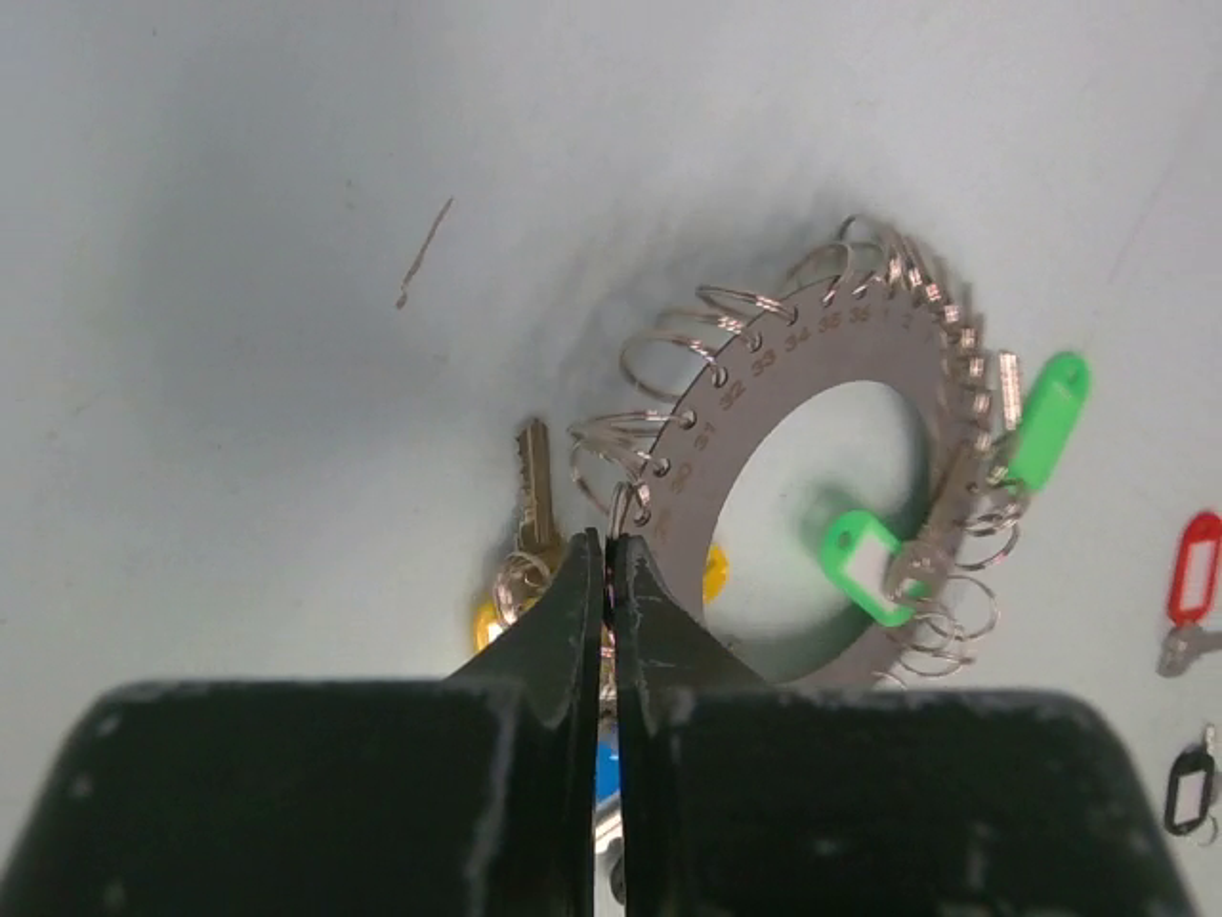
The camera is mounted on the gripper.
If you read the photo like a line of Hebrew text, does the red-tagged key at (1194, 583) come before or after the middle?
Before
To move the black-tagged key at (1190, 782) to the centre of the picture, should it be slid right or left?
Left
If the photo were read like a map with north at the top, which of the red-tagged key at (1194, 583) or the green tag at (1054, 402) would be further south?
The red-tagged key
